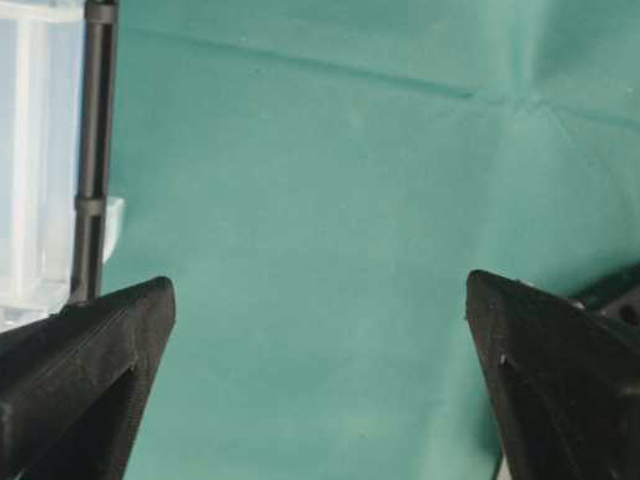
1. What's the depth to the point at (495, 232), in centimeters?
36.9
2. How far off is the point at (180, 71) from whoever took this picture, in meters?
0.343
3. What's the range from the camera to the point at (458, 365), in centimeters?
39.3
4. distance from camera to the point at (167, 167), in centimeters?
35.7
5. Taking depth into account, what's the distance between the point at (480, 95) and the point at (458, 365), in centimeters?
13.1
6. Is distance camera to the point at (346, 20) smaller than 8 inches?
No
